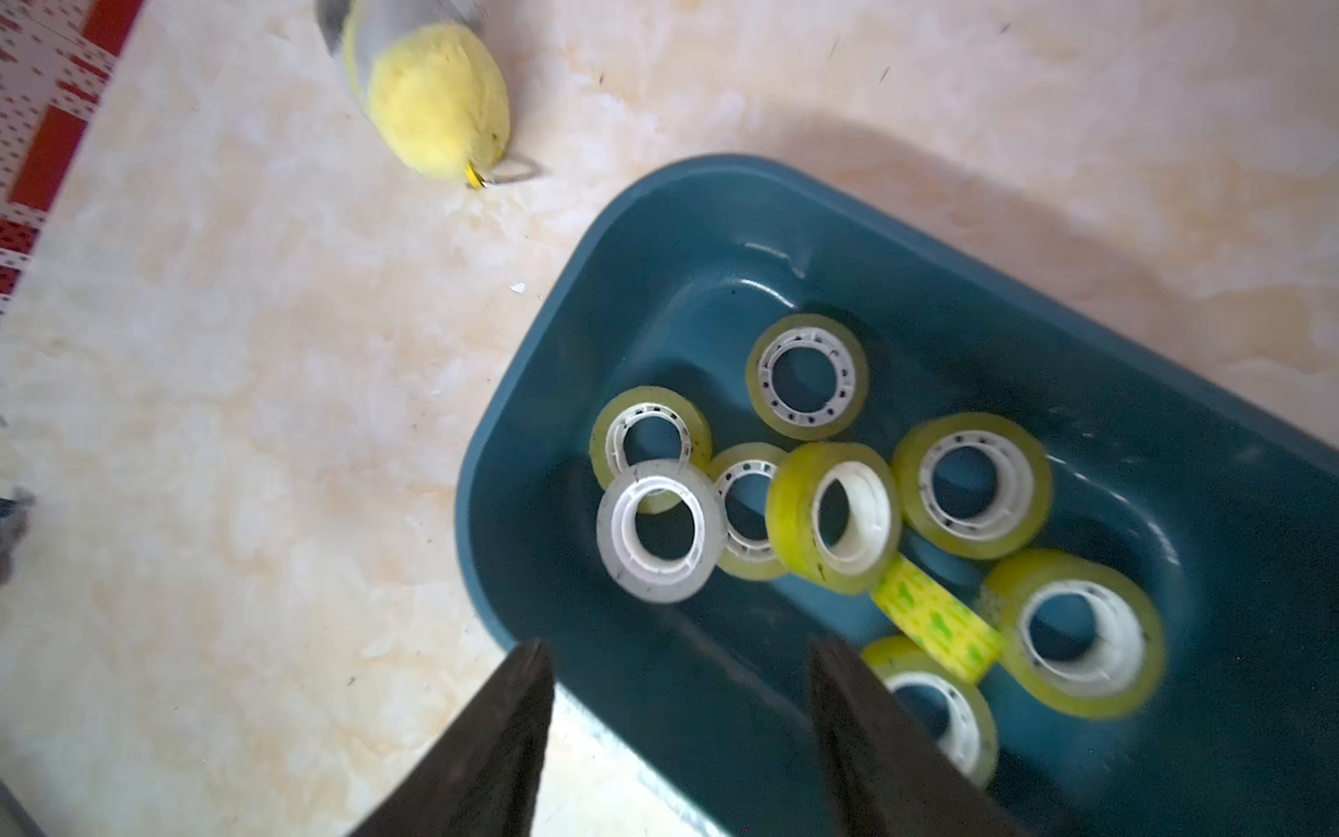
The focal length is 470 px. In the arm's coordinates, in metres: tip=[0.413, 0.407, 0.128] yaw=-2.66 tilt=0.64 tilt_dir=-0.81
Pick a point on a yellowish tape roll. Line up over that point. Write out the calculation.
Yellowish tape roll: at (1104, 684)
Spot straight below the gripper: (722, 581)
Offset right in the image ≈ 0.128 m
Offset up in the image ≈ -0.024 m
Image right, in the arm's axes = (cos(yaw), sin(yaw)) = (cos(-2.66), sin(-2.66)) = (-0.886, -0.463)
Image up, in the arm's axes = (-sin(yaw), cos(yaw)) = (0.463, -0.886)
Move = offset right × image right + offset up × image up = 0.128 × (-0.886, -0.463) + (-0.024) × (0.463, -0.886) = (-0.125, -0.038) m
Target = tip + move = (0.413, 0.407) + (-0.125, -0.038) = (0.288, 0.369) m
Length of the move = √((-0.125)² + (-0.038)²) = 0.131 m
Already lined up (within 0.02 m)? 0.131 ≥ 0.02, so no
